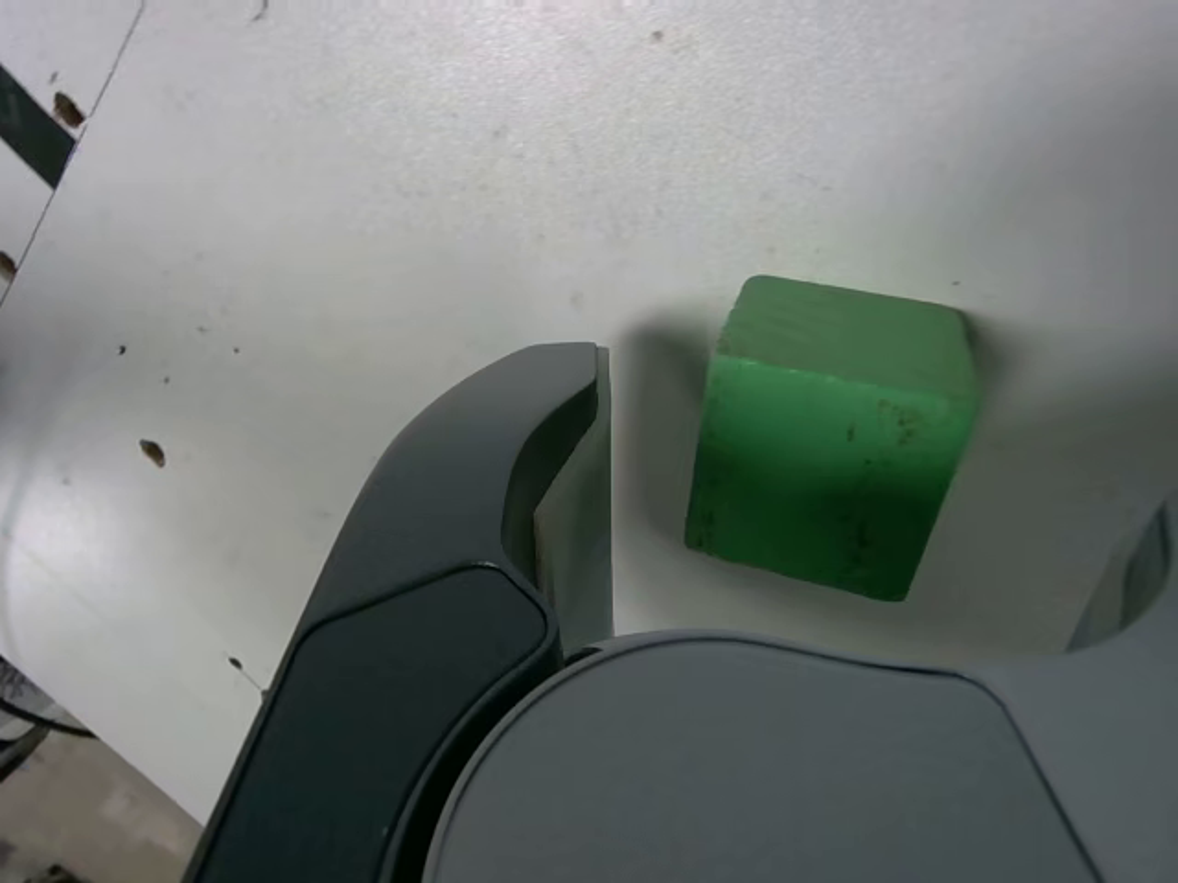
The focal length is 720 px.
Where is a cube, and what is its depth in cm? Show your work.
Position in the image: (832, 435)
Edges: (703, 398), (958, 465)
Size in pixels = √((958 − 703)² + (465 − 398)²) = 264 px
Actual size ≈ 3.6 cm
Depth = focal length × actual size / size in pixels = 720 × 3.6 / 264 = 9.8 cm
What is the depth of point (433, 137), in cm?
14.4
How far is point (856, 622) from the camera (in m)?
0.170
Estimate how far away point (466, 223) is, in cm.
15.2
